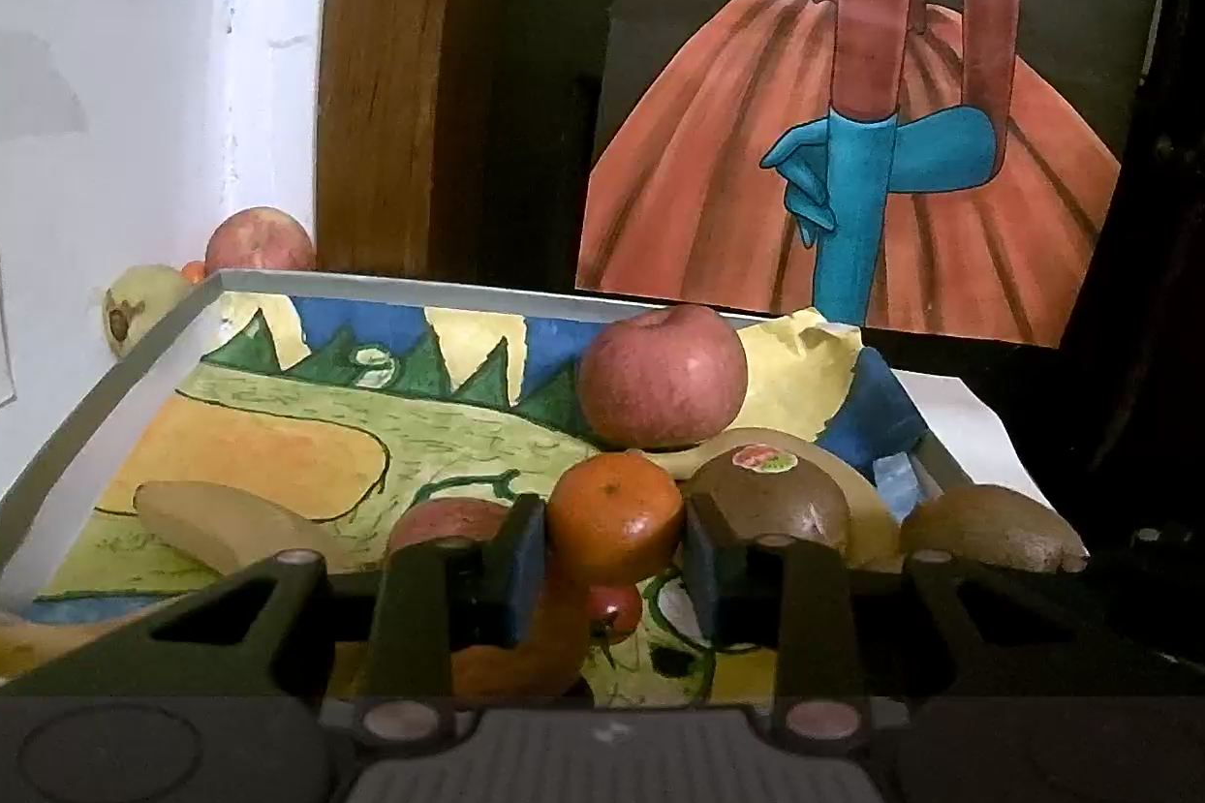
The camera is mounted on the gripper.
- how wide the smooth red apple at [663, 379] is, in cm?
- 7.3 centimetres.
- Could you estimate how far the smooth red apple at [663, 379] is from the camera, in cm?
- 28.5 centimetres.
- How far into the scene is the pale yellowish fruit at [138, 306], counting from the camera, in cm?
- 29.7 centimetres.
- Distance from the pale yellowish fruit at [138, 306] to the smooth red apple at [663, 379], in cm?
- 25.6 centimetres.
